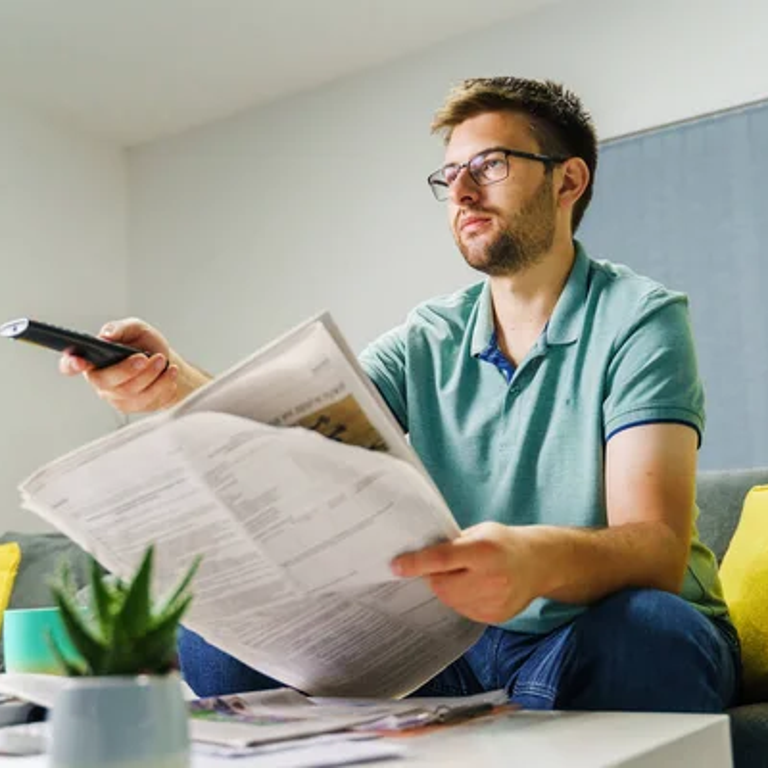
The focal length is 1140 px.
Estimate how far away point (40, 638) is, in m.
1.055
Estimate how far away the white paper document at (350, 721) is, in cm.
87.5
